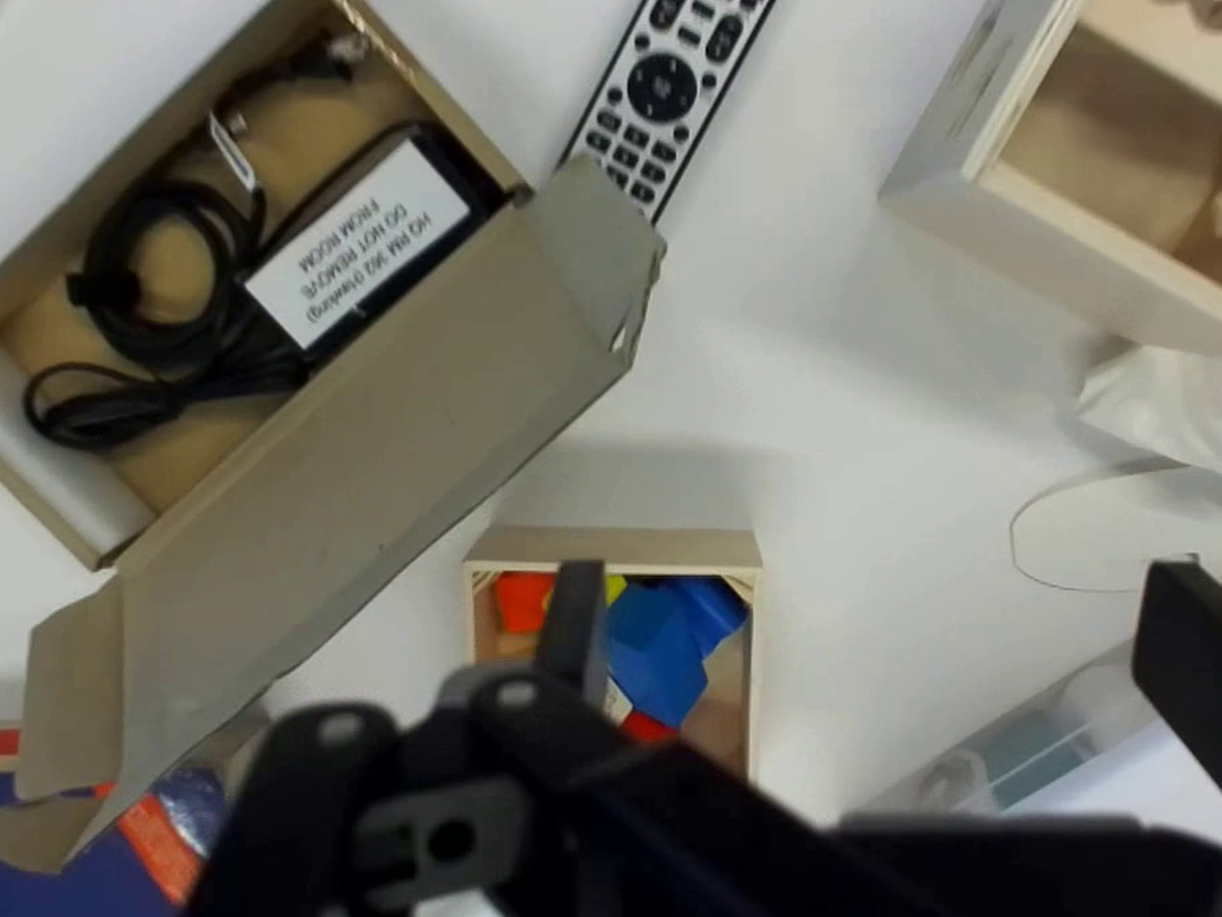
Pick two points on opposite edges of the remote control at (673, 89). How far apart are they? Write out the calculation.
Actual size ≈ 5.2 cm
Edges: (614, 58), (716, 112)
Apparent size = √((716 - 614)² + (112 - 58)²) = 115 px
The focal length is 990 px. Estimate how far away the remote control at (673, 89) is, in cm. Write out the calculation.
Distance = focal length · actual size / apparent size = 990 · 5.2 / 115 = 44.8 cm
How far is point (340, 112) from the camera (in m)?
0.440
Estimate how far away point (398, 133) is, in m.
0.432
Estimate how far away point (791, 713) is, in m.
0.511
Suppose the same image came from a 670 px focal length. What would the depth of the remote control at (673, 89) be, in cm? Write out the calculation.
Distance = focal length · actual size / apparent size = 670 · 5.2 / 115 = 30.3 cm
